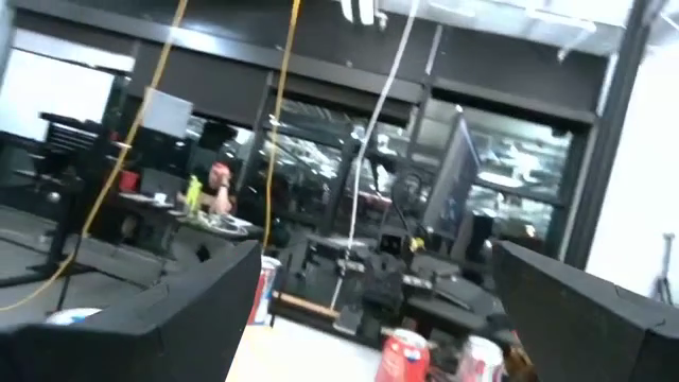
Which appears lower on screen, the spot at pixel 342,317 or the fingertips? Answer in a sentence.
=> The spot at pixel 342,317 is lower in the camera image.
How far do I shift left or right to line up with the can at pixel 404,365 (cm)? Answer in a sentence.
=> The lateral offset of the can at pixel 404,365 from the gripper fingertips is 7.4 cm to the right.
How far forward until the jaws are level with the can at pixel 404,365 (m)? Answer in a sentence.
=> Projected onto the approach axis, the distance from the fingertips to the can at pixel 404,365 comes to 0.264 m.
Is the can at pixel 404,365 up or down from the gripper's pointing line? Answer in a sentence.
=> For pointing at the can at pixel 404,365, the required vertical shift in gripper coordinates is down.
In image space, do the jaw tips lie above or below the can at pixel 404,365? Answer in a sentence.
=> The jaw tips appear above the can at pixel 404,365 in the camera image.
